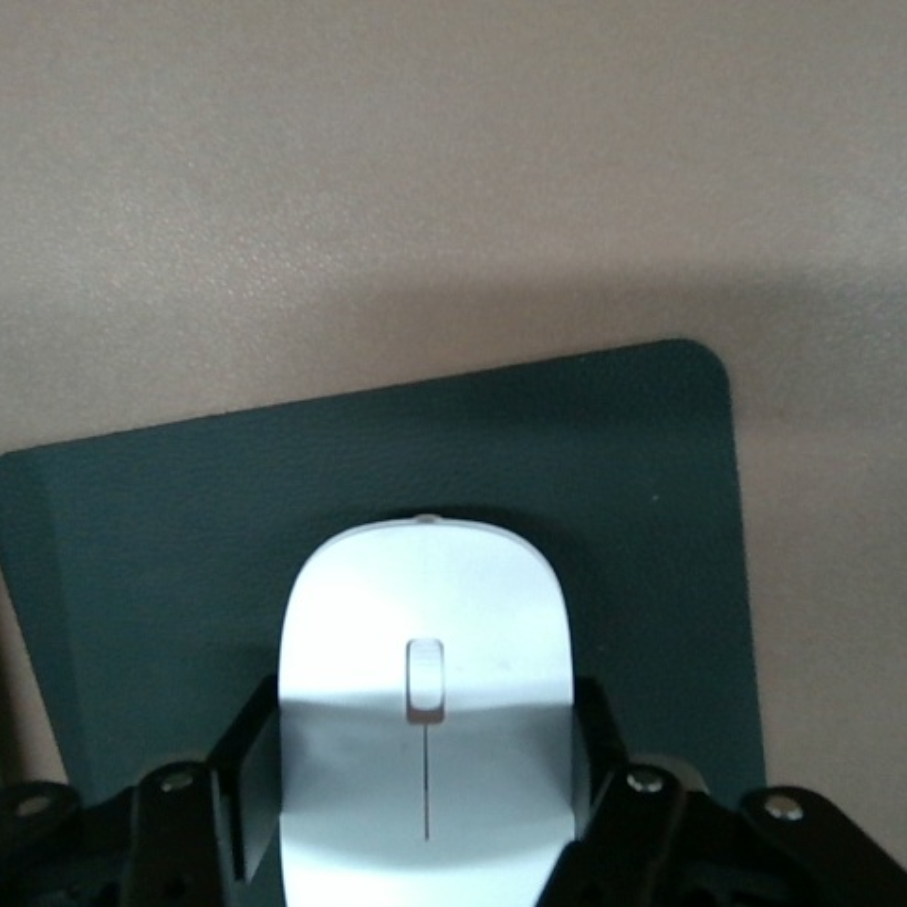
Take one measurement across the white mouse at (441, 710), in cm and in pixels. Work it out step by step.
True span ~ 5.4 cm
Edges: (282, 713), (571, 709)
Apparent span = sqrt((571 - 282)**2 + (713 - 709)**2) = 289 px
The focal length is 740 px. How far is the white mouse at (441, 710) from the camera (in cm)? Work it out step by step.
Depth = focal length * true span / apparent span = 740 * 5.4 / 289 = 13.8 cm
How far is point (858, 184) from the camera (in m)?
0.145
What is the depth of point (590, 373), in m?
0.152
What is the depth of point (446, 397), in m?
0.153
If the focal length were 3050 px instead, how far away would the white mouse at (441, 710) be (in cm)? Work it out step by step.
Depth = focal length * true span / apparent span = 3050 * 5.4 / 289 = 57.0 cm
